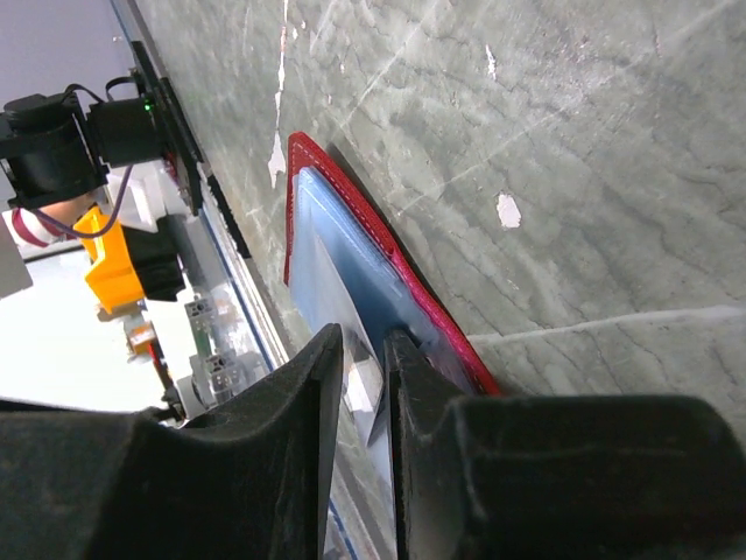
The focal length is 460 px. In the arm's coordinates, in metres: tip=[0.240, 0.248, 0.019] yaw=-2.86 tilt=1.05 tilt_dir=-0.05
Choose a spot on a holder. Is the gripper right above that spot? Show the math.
Holder: at (349, 233)
Going straight down, the gripper lands at: (376, 327)
Gap right in the picture ≈ -0.016 m
Gap up in the picture ≈ 0.027 m
Picture right, in the arm's axes = (cos(yaw), sin(yaw)) = (cos(-2.86), sin(-2.86)) = (-0.961, -0.278)
Picture up, in the arm's axes = (-sin(yaw), cos(yaw)) = (0.278, -0.961)
Move = gap right × picture right + gap up × picture up = -0.016 × (-0.961, -0.278) + 0.027 × (0.278, -0.961) = (0.023, -0.021) m
New position = tip + move = (0.240, 0.248) + (0.023, -0.021) = (0.263, 0.227) m
Length of the move = √(0.023² + (-0.021)²) = 0.031 m
Lined up (within 0.02 m)? 0.031 ≥ 0.02, so no
